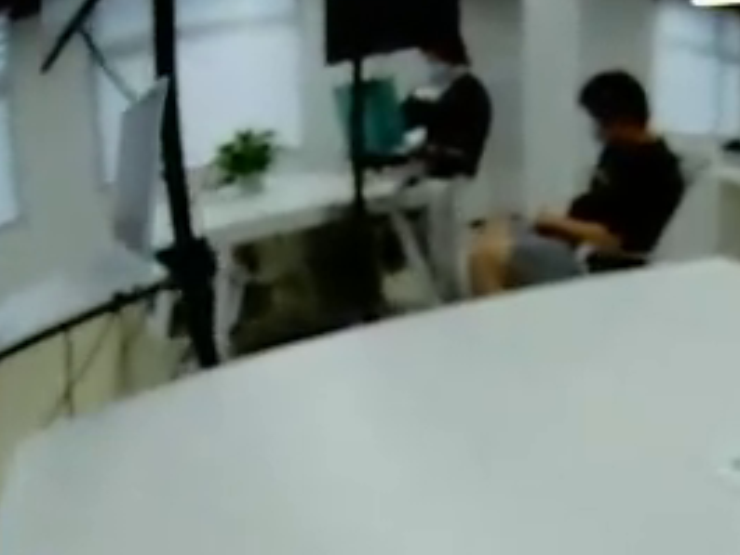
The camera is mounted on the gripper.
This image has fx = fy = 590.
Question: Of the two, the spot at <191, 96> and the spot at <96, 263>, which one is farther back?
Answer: The spot at <191, 96>

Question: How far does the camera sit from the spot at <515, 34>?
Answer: 4.15 m

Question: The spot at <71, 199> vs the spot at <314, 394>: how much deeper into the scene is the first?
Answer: 3.08 m

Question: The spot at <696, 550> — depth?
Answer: 0.30 m

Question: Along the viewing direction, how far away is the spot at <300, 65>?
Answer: 4.02 m

